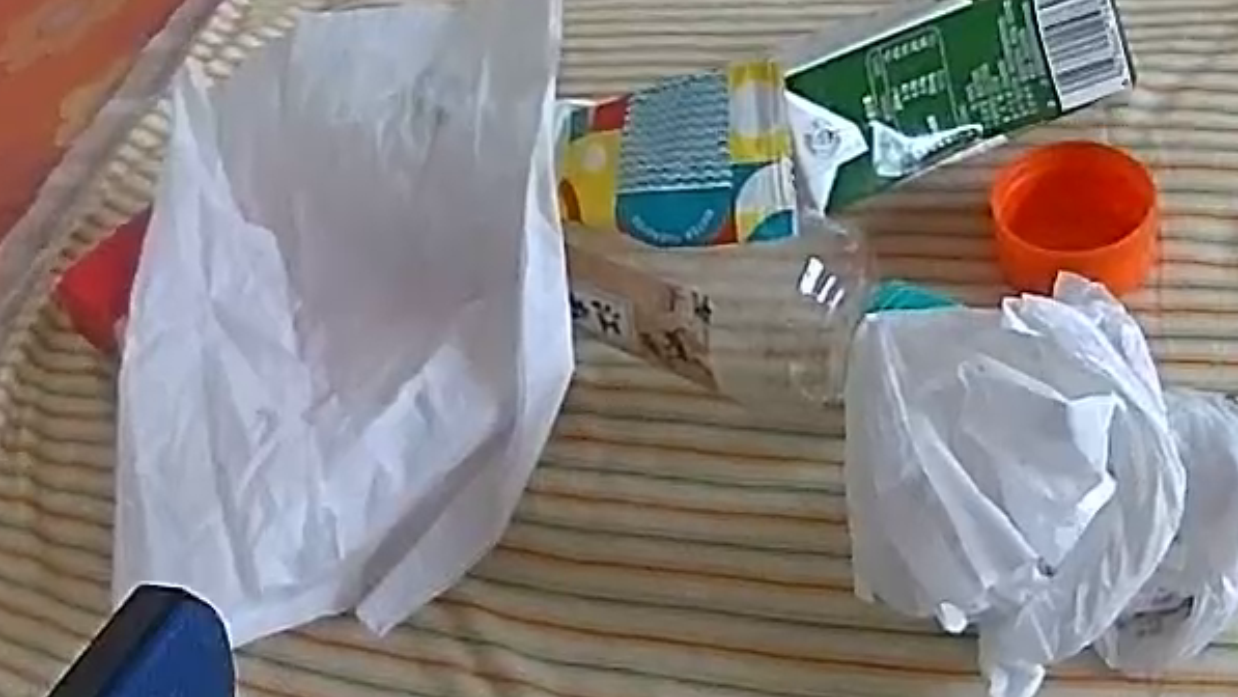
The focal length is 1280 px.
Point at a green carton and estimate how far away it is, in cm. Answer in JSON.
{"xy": [975, 63], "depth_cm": 35.1}
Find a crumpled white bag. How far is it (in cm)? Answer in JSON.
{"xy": [1054, 478], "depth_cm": 22.6}
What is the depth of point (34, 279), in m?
0.45
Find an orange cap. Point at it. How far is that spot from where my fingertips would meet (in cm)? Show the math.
Where the fingertips would meet: pixel (782, 575), depth ~ 12.9 cm
Orange cap: pixel (1071, 214), depth ~ 36.4 cm
Ahead = object depth - fingertip depth = 36.4 - 12.9 = 23.5 cm
Right of the fingertips ~ 8.6 cm
Down from the fingertips ~ -3.9 cm
Straight-line distance = sqrt(ahead**2 + right**2 + down**2) = sqrt(23.5**2 + 8.6**2 + (-3.9)**2) = 25.3 cm
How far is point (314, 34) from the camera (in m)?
0.39
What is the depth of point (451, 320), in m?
0.33
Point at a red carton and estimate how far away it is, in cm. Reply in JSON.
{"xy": [94, 287], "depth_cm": 37.2}
